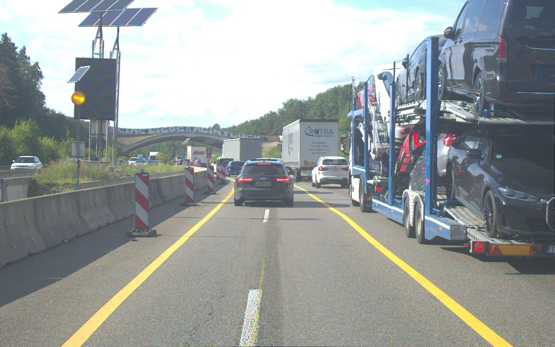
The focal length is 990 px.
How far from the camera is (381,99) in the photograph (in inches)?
1080

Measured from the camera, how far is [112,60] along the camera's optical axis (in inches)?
1310

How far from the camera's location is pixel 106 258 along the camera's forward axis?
48.3ft

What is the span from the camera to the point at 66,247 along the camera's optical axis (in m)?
16.3

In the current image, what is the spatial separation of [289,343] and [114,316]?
2.06m

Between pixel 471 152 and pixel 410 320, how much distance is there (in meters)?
8.98

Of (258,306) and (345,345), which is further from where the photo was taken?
(258,306)

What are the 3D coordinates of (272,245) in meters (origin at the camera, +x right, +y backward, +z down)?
(-0.06, -17.01, 1.29)

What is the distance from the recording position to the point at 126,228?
20349 millimetres

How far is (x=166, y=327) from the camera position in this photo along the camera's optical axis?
8863 millimetres

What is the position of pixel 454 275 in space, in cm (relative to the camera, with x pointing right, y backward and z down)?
(234, -1298, 137)

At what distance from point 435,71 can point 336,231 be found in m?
4.28

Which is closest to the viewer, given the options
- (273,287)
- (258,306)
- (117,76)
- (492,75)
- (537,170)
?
(258,306)

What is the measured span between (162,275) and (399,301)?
3.54 meters

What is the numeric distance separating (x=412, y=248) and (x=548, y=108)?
4.00 m

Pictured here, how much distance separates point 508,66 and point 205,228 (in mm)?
9291

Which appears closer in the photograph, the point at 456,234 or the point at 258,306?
the point at 258,306

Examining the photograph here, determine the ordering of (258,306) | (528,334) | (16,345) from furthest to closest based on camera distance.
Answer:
(258,306) → (528,334) → (16,345)

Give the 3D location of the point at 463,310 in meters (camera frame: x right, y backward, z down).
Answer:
(1.87, -9.90, 1.40)

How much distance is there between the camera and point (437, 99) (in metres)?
17.6

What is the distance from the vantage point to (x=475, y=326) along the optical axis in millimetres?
8985

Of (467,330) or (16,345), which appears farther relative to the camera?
(467,330)

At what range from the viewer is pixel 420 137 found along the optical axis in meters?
21.3
